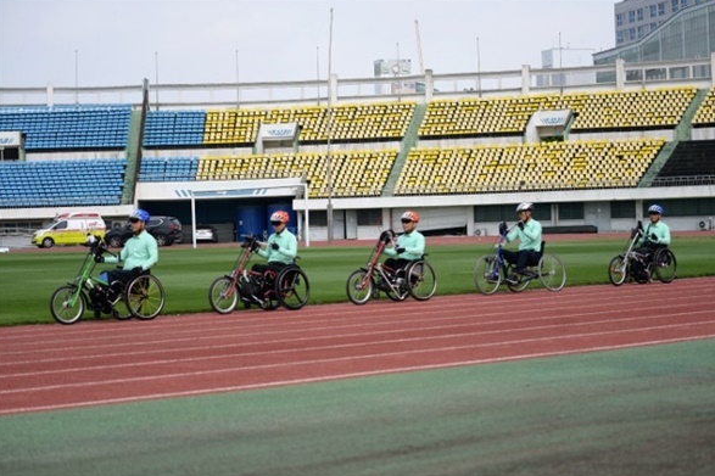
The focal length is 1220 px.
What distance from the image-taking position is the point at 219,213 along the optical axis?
71.2 meters

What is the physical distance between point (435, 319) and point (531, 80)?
6193 cm

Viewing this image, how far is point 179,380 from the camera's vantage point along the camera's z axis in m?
11.8

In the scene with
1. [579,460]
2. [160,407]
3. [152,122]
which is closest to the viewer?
[579,460]

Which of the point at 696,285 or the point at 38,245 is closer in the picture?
the point at 696,285

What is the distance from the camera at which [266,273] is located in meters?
20.5

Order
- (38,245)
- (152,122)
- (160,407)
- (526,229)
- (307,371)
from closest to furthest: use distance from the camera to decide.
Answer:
(160,407) < (307,371) < (526,229) < (38,245) < (152,122)

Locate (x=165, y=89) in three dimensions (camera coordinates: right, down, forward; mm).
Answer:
(-12158, -9388, 77392)

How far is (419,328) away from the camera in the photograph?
53.8 ft

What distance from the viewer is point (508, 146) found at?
7153cm

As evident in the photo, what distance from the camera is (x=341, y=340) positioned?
594 inches

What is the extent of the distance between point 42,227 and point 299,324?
54742mm

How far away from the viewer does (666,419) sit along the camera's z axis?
8629mm

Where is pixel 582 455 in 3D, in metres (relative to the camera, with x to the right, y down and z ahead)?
(1.38, 1.34, 7.52)

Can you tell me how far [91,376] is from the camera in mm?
12282

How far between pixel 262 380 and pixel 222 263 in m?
26.8

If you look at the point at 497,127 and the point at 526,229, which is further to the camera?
the point at 497,127

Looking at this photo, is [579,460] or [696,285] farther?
[696,285]

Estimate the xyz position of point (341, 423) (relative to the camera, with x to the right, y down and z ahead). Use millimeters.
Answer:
(-115, 1350, 8932)

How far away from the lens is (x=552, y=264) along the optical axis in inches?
905

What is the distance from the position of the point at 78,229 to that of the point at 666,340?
52.2 meters

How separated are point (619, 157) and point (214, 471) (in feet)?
208

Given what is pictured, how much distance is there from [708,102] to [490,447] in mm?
66013
